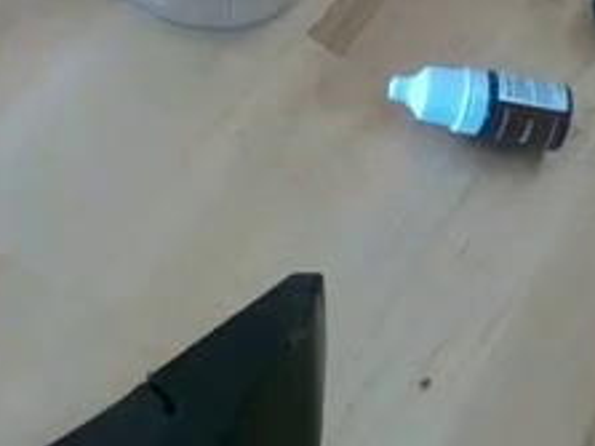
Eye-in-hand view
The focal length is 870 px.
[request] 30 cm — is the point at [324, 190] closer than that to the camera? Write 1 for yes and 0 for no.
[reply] 1
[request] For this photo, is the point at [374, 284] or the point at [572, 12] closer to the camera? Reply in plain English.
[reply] Pretty sure it's the point at [374, 284].
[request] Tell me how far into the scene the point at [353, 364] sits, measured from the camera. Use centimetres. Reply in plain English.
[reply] About 21.0 cm from the camera.
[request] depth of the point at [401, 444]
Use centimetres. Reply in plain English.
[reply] Depth: 20.5 cm.
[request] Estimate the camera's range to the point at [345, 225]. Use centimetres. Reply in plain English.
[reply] The point at [345, 225] sits about 22.2 cm away.
